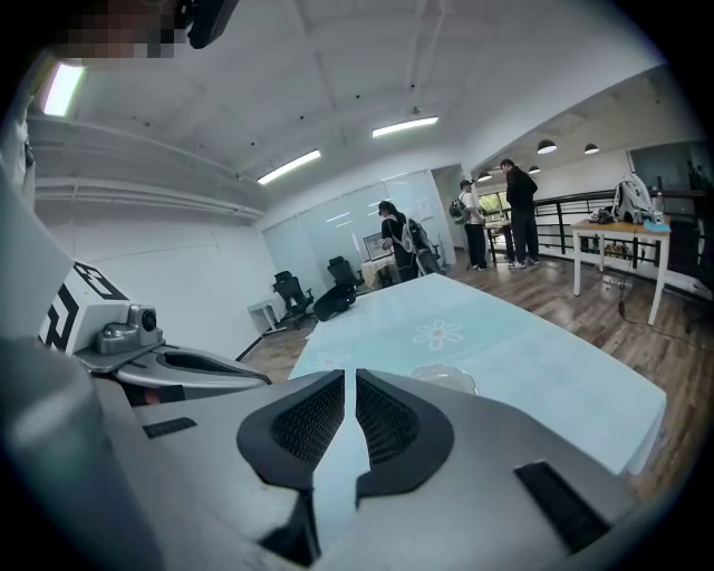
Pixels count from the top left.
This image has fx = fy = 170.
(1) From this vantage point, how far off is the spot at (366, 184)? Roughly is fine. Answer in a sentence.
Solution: It's about 3.2 m away.
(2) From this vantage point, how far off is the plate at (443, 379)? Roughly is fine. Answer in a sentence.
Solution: It's about 0.3 m away.
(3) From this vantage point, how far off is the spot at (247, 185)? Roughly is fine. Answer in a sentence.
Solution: It's about 2.9 m away.
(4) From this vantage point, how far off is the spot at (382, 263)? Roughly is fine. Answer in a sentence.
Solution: It's about 2.9 m away.
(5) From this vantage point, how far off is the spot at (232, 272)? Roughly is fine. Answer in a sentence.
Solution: It's about 2.7 m away.
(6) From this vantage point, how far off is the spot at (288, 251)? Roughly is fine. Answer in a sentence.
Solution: It's about 3.6 m away.
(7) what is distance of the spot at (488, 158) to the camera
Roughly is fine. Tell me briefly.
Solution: About 2.4 m.
